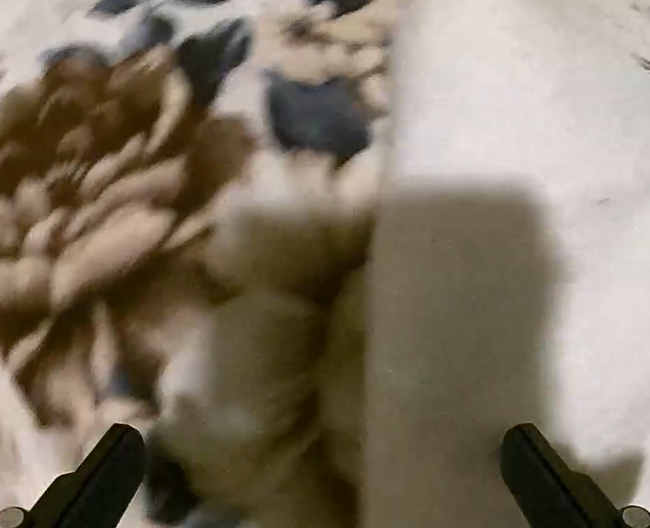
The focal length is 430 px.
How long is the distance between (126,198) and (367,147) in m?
0.070

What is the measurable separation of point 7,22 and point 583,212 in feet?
0.730

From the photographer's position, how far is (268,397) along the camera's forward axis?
10.5 centimetres

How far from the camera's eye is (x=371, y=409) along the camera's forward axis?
0.349 ft

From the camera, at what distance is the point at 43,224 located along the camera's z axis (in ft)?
0.344

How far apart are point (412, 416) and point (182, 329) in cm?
6.3

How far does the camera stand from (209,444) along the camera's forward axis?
0.099 m

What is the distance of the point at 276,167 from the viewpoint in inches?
4.60

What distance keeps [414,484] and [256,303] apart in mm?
64

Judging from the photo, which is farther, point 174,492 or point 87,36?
point 87,36

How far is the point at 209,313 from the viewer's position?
10.6cm

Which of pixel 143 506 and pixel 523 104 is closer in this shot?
pixel 143 506

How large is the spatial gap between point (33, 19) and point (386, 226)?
0.502 ft

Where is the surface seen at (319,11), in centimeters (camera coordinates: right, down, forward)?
(-0.2, -8.9, 13.4)

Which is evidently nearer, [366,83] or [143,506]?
[143,506]

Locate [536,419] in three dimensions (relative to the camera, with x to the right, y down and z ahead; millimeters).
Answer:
(61, 44, 108)

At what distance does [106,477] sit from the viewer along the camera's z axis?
0.260 feet

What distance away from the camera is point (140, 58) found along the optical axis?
12.0 cm

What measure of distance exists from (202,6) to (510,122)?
0.363ft

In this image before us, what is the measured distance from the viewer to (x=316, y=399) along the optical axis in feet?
0.352

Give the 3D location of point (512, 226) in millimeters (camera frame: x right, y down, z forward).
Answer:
(55, -12, 118)
